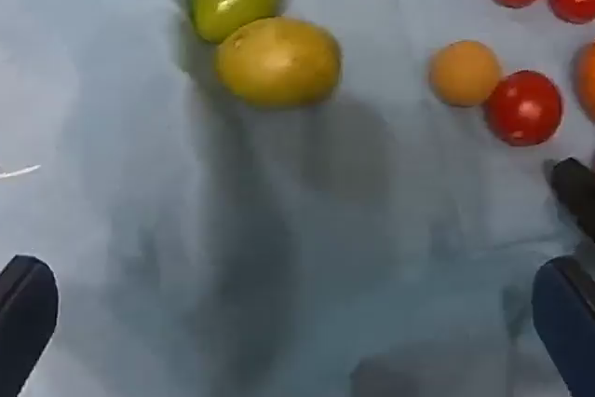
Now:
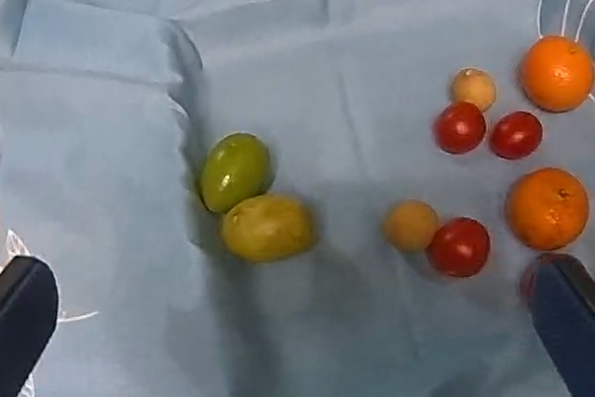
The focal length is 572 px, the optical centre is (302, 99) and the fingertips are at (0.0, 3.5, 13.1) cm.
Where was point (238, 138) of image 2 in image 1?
out of view
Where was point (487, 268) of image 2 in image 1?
[557, 138]
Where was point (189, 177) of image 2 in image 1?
out of view
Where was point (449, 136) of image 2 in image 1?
out of view
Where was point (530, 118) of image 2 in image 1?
out of view
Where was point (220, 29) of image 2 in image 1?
out of view
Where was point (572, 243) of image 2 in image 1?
out of view
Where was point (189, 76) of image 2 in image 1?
out of view
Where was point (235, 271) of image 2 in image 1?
[232, 114]
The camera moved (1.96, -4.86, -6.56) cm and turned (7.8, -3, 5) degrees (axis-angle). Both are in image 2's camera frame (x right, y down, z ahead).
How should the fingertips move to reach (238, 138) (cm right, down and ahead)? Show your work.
Match in image 1: out of view, so can't triangulate
Estimated depth ~ 30.1 cm
Right of the camera = (x - centre x) * depth / focal length = (238 - 302) * 30.1 / 572 = -3.4 cm
Down from the camera = (y - centre y) * depth / focal length = (138 - 99) * 30.1 / 572 = 2.1 cm
From the fingertips = (right, down, depth) - fingertips = (-3.4, 2.1, 30.1) - (0.0, 3.5, 13.1) = (-3.4, -1.4, 17.0) cm
Is that point where the fingertips would close? no
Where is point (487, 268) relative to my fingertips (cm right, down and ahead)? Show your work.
Match in image 1: (557, 138)
Lens distortion: noticeable, but triangulation still works here
Without the rotation = (557, 138) rotated by (-7.8, 3, -5) degrees = (604, 195)
Parallax in x = 604 - 487 = 117 px
Pixels from centre = 604 - 302 = 302 px
Depth = (focal length * move right - pixels from centre * move ahead) / parallax = (572 * 1.96 - 302 * (-6.56)) / 117 = (1121.12 - (-1981.12)) / 117 = 3102.24 / 117 = 26.5 cm
Right of the camera ~ 9.2 cm
Down from the camera ~ 8.4 cm
From the fingertips = (right, down, depth) - fingertips = (9.2, 8.4, 26.5) - (0.0, 3.5, 13.1) = (9.2, 4.9, 13.4) cm
Is that point where the fingertips would close? no
